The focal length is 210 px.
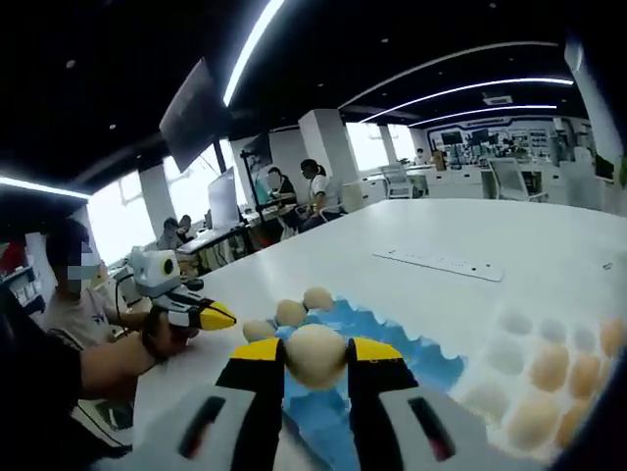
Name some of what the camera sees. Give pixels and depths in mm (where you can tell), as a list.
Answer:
- pale tray [509,358]
- white worktop [411,285]: 312 mm
- blue egg tray [411,355]: 163 mm

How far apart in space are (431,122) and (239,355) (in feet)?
23.232

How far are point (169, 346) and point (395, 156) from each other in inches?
256.72

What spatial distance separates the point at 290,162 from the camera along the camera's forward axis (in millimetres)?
4672

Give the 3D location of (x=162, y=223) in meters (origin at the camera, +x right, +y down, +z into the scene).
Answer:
(-3.279, -0.431, 3.467)

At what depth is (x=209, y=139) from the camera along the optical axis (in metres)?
0.698

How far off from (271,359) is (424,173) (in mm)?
2927

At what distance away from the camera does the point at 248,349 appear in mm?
89

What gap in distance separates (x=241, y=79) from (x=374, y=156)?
4150mm

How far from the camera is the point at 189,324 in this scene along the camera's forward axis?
0.229 meters

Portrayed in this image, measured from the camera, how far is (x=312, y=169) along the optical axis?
2.319 meters

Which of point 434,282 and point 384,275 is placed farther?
point 384,275

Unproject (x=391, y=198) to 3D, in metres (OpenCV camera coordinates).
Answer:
(1.145, -0.688, 2.974)

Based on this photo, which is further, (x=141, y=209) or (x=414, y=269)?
(x=141, y=209)

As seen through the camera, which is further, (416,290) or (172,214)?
(172,214)

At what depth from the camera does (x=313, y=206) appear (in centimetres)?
224.5

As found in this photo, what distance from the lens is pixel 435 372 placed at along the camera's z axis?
0.452 ft

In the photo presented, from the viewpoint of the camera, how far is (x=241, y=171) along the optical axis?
4212mm
